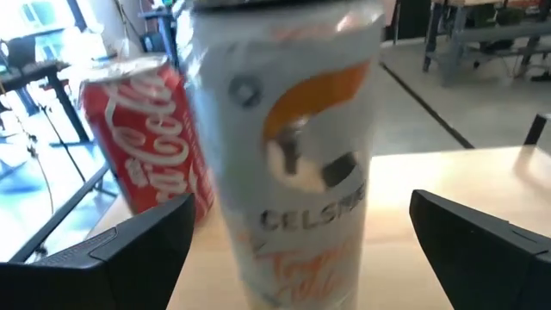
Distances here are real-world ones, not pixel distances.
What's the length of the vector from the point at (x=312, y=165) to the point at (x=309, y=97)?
1.8 cm
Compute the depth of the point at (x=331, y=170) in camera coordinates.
7.4 cm
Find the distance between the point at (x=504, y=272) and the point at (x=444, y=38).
439.8 cm
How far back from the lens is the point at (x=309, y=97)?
6.3 cm
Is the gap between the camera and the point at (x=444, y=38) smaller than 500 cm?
yes
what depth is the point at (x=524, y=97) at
262.7 cm
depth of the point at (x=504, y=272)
6.6 cm
